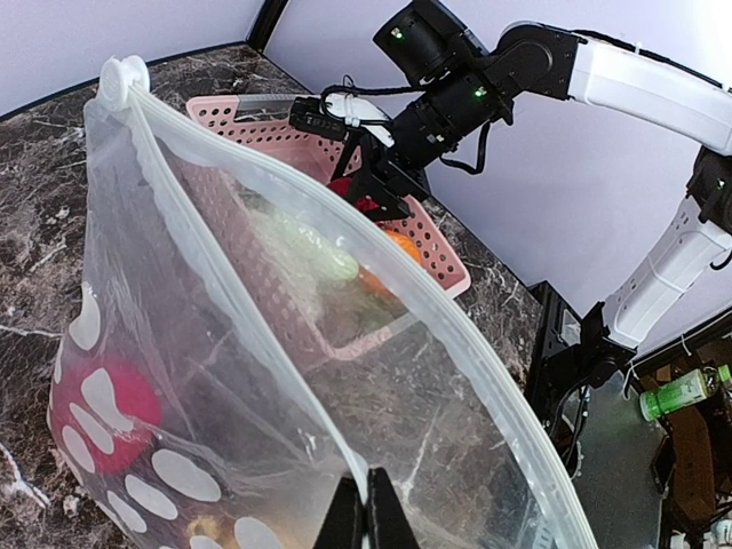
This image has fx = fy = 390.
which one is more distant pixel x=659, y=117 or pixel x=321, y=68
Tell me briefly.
Ranking pixel x=659, y=117 and pixel x=321, y=68 by depth, the farther comes out as pixel x=321, y=68.
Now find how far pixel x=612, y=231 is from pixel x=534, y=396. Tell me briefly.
Going straight from pixel x=534, y=396 to pixel x=612, y=231 covers 31.8 cm.
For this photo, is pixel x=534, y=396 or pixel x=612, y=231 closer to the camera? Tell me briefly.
Weighing pixel x=534, y=396 against pixel x=612, y=231 for camera distance, the nearer is pixel x=534, y=396.
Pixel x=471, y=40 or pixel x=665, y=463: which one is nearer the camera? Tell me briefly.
Between pixel x=471, y=40 and pixel x=665, y=463, the one closer to the camera is pixel x=471, y=40.
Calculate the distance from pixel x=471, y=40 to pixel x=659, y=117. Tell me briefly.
A string stretched from pixel x=471, y=40 to pixel x=659, y=117 would measure 17.4 cm.
